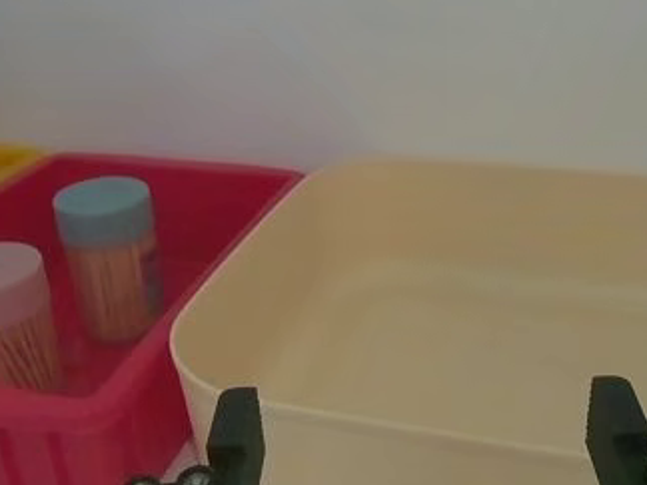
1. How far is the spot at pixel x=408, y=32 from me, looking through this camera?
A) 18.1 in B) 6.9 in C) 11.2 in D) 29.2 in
A
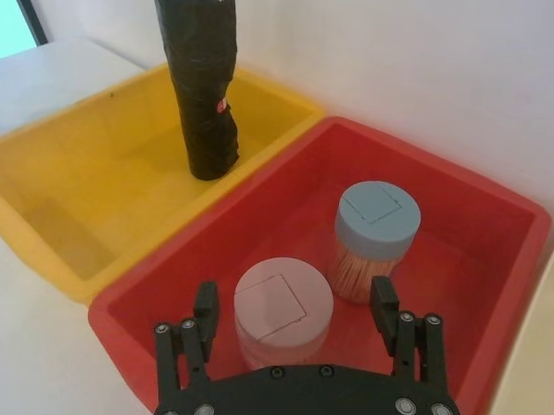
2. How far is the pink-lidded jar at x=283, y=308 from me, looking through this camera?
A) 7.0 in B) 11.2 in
A
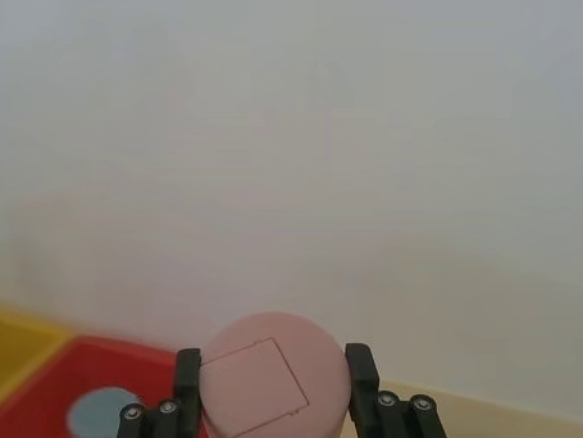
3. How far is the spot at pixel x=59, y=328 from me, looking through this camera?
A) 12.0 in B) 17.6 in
B
